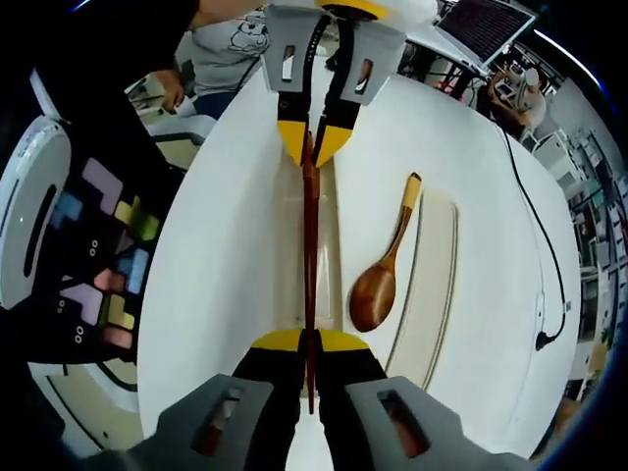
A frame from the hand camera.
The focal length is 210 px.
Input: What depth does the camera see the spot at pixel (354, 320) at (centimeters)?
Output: approximately 15.4cm
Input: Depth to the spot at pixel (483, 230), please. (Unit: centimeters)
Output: approximately 20.5cm
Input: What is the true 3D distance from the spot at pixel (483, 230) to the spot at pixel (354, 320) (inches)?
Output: approximately 8.4in
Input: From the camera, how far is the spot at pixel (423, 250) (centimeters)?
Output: approximately 18.9cm
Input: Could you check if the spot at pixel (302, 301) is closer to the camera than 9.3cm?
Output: no
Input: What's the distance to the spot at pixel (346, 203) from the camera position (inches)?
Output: approximately 7.8in
